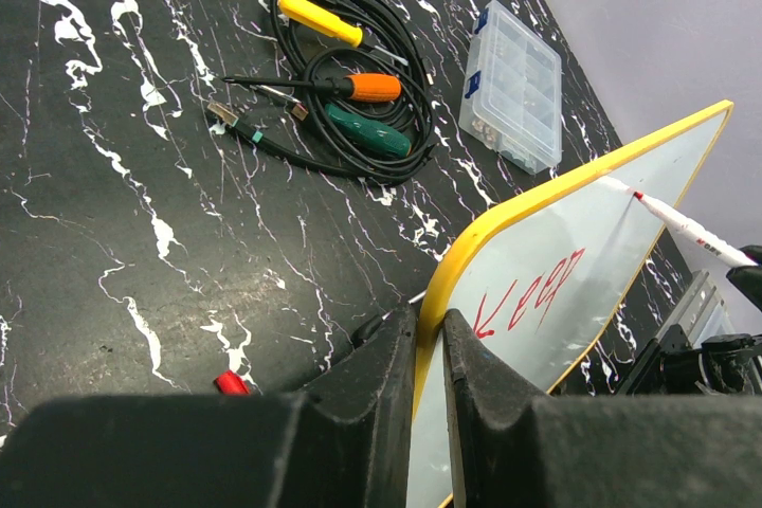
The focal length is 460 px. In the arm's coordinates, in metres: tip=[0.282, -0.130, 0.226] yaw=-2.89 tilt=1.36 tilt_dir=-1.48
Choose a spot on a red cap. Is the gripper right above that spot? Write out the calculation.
Red cap: pixel (230, 381)
Going straight down, the gripper lands at: (427, 313)
Gap right in the picture ≈ -0.008 m
Gap up in the picture ≈ 0.004 m
Picture right, in the arm's axes = (cos(yaw), sin(yaw)) = (cos(-2.89), sin(-2.89)) = (-0.969, -0.249)
Picture up, in the arm's axes = (-sin(yaw), cos(yaw)) = (0.249, -0.969)
Move = gap right * picture right + gap up * picture up = -0.008 * (-0.969, -0.249) + 0.004 * (0.249, -0.969) = (0.009, -0.002) m
Goal = tip + move = (0.282, -0.130) + (0.009, -0.002) = (0.291, -0.132) m
Length of the move = sqrt(0.009^2 + (-0.002)^2) = 0.009 m
Lined up (within 0.02 m)? 0.009 < 0.02, so yes
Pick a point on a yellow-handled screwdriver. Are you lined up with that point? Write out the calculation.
Yellow-handled screwdriver: pixel (345, 32)
Going straight down, the gripper lands at: (427, 313)
Gap right in the picture ≈ 0.031 m, ignoring height (the point only appears left of the landing spot because of the viewpoint)
Gap up in the picture ≈ 0.331 m
Picture right, in the arm's axes = (cos(yaw), sin(yaw)) = (cos(-2.89), sin(-2.89)) = (-0.969, -0.249)
Picture up, in the arm's axes = (-sin(yaw), cos(yaw)) = (0.249, -0.969)
Move = gap right * picture right + gap up * picture up = 0.031 * (-0.969, -0.249) + 0.331 * (0.249, -0.969) = (0.052, -0.328) m
Goal = tip + move = (0.282, -0.130) + (0.052, -0.328) = (0.334, -0.458) m
Length of the move = sqrt(0.052^2 + (-0.328)^2) = 0.332 m
Lined up (within 0.02 m)? 0.332 >= 0.02, so no
